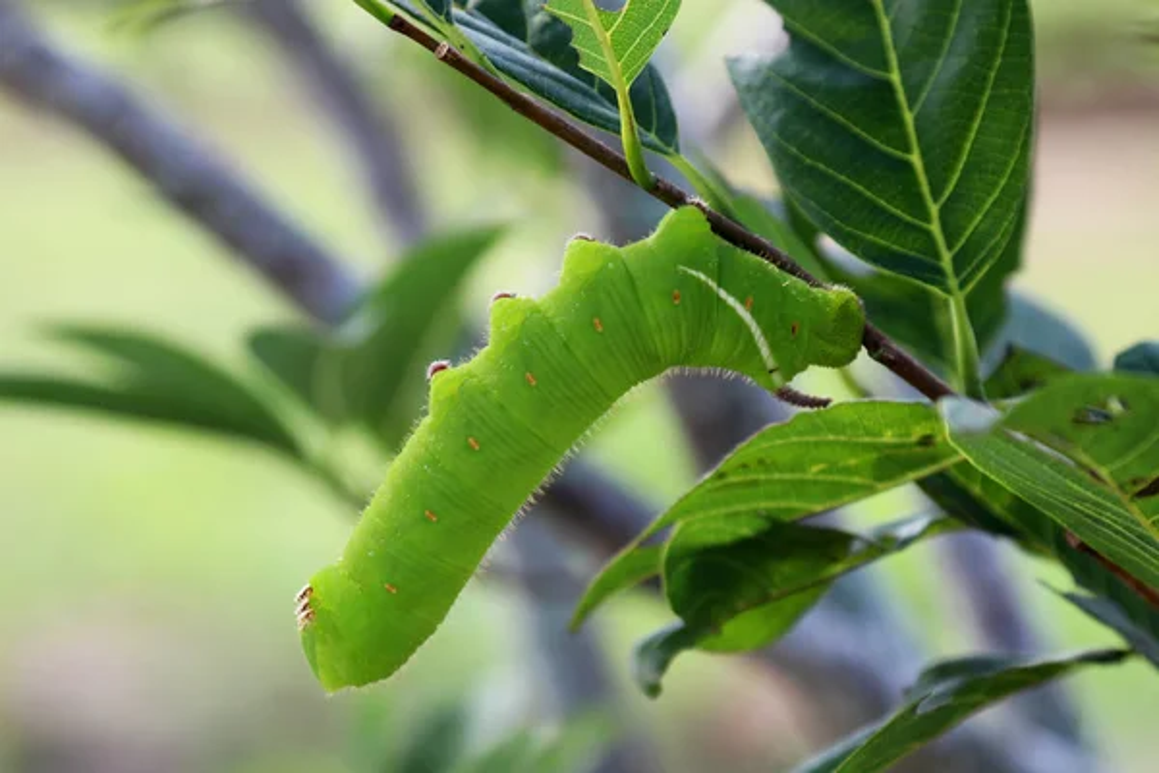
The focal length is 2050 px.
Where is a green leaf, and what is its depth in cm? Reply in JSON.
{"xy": [806, 470], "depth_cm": 22.0}
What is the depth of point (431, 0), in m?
0.193
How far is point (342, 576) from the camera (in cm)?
24.0
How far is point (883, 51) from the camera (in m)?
0.205
